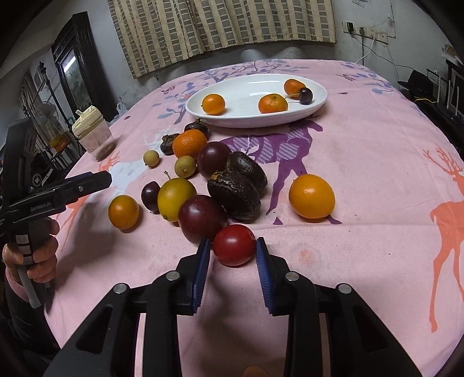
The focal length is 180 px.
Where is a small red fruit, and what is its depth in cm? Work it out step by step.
Location: (234, 245)
Edge pixels: (230, 225), (238, 266)
Apparent size = √((238 − 230)² + (266 − 225)²) = 42 px
True size ≈ 2.9 cm
Depth = focal length × true size ÷ apparent size = 180 × 2.9 ÷ 42 = 12.4 cm
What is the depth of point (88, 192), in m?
0.135
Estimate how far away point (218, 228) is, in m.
0.129
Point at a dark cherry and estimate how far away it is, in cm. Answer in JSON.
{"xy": [306, 95], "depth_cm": 24.6}
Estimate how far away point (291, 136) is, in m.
0.216
